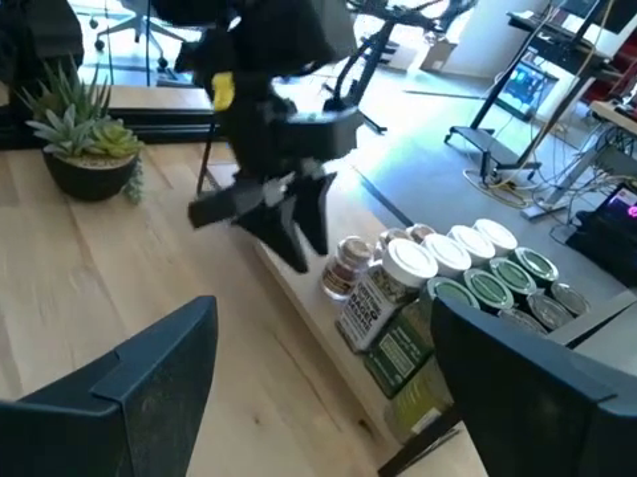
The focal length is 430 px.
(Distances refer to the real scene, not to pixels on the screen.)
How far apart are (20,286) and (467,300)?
1.276 feet

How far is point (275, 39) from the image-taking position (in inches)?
12.02

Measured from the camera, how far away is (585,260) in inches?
110.69

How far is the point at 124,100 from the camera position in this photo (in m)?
0.663

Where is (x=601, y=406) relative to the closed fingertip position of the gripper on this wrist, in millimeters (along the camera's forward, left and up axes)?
(-50, -35, -4)

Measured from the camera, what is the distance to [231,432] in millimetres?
348

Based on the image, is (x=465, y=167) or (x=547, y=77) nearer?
(x=465, y=167)

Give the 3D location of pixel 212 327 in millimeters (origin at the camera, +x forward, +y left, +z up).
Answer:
(98, 25, -21)

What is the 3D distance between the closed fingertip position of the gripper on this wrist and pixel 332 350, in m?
0.303

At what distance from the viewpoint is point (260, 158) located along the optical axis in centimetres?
34.9

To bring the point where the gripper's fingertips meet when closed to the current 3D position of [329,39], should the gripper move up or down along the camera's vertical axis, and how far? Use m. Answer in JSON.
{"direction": "up", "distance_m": 0.156}

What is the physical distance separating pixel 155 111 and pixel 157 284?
1.133ft

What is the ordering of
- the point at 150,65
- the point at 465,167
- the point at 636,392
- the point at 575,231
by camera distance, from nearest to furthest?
the point at 636,392 < the point at 150,65 < the point at 575,231 < the point at 465,167

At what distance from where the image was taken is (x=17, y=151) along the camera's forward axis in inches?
19.87

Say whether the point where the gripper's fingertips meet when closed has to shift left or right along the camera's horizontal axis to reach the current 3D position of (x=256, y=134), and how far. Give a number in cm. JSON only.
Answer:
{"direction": "left", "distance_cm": 5.3}

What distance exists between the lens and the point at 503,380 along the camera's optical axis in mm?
79

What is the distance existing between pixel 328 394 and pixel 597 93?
12.137ft

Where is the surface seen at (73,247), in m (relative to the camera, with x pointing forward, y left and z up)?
(0.429, 0.255, -0.009)

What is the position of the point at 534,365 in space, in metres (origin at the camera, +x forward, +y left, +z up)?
(0.071, -0.035, -0.020)

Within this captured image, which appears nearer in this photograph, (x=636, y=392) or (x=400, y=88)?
(x=636, y=392)

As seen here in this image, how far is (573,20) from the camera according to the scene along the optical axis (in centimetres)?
273.9

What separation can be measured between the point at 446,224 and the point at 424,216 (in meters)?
0.143

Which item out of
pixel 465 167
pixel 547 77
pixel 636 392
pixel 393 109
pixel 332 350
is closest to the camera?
pixel 636 392

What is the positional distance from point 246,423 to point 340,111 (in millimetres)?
268

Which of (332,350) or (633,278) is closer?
(332,350)

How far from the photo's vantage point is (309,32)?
0.965 feet
